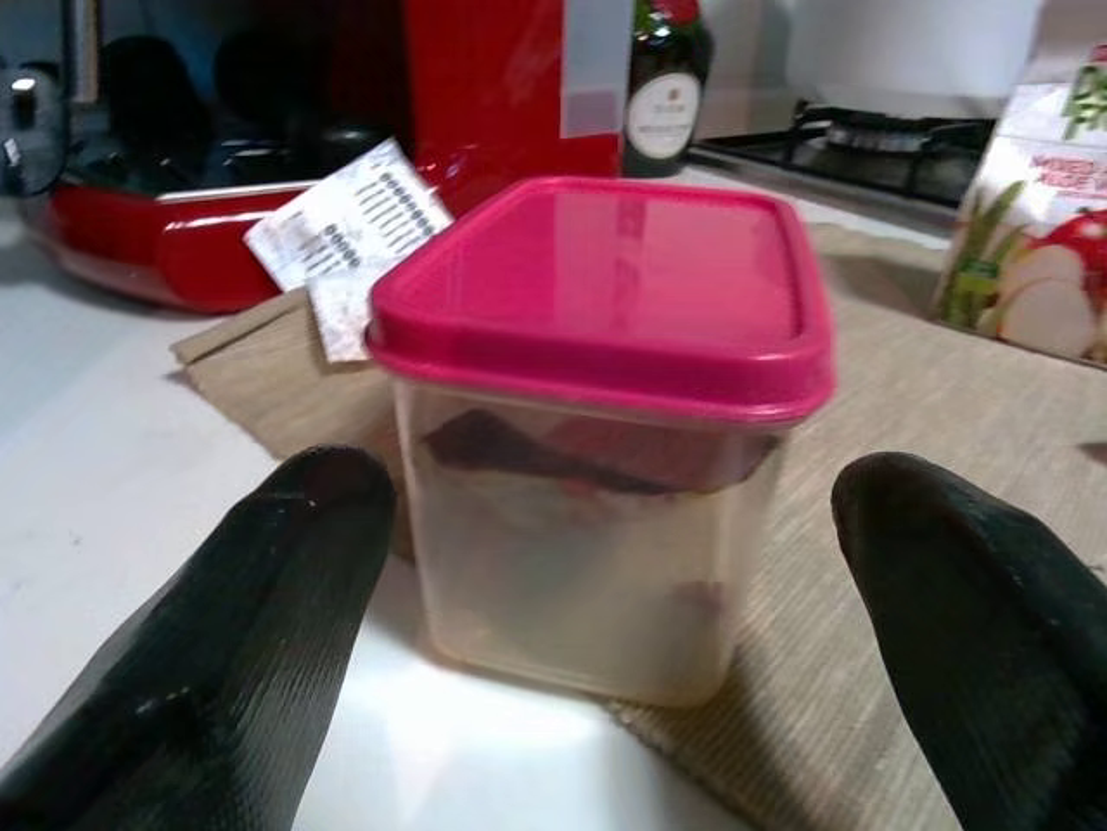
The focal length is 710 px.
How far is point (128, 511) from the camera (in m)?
0.17
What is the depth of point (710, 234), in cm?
13.9
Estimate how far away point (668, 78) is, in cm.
46.6
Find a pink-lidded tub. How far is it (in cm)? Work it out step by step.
Pixel: (599, 425)
Endpoints: (399, 419), (781, 455)
Span in pixels = sqrt((781 - 399)^2 + (455 - 419)^2) = 384 px
Real span: about 5.4 cm
Distance = focal length * real span / span in pixels = 710 * 5.4 / 384 = 10.0 cm
